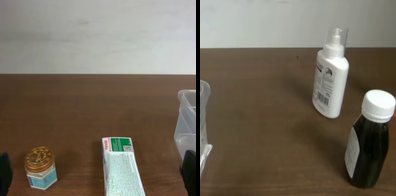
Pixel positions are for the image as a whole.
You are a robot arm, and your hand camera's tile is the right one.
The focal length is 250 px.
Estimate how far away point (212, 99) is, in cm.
42.5
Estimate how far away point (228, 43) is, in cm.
61.7
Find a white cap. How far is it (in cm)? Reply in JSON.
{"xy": [378, 105], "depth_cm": 23.5}
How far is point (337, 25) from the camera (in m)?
0.617
